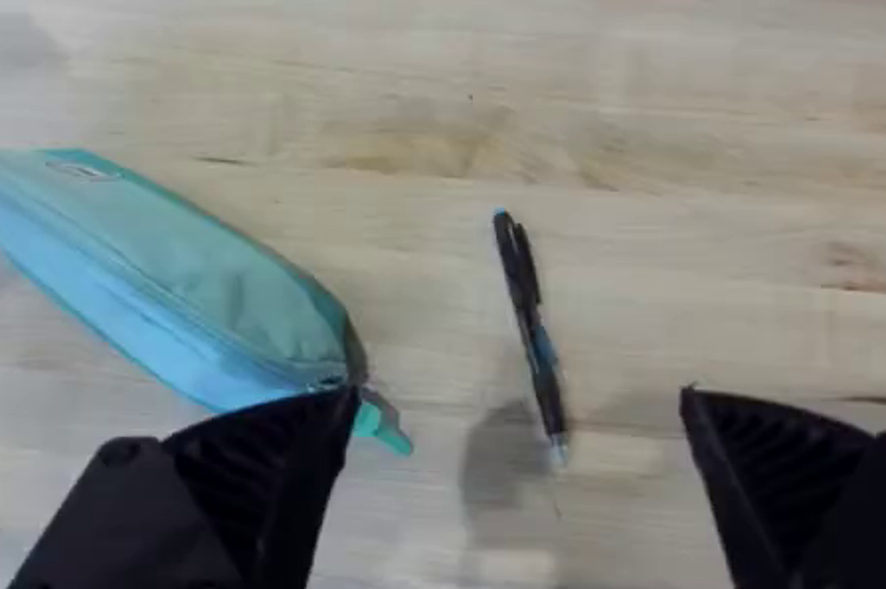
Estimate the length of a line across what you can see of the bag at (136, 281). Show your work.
Real size ~ 8.5 cm
Edges: (103, 337), (185, 201)
Size in the image = sqrt((185 - 103)**2 + (337 - 201)**2) = 159 px
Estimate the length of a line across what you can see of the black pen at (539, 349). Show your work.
Real size ~ 14.3 cm
Edges: (505, 212), (567, 459)
Size in the image = sqrt((567 - 505)**2 + (459 - 212)**2) = 255 px
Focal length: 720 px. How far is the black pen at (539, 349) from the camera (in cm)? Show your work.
Distance = focal length * real size / size in the image = 720 * 14.3 / 255 = 40.4 cm
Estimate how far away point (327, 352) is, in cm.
37.1
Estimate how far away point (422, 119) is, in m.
0.429
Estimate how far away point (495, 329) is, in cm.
40.9
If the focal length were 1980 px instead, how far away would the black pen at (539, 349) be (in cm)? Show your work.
Distance = focal length * real size / size in the image = 1980 * 14.3 / 255 = 111.0 cm
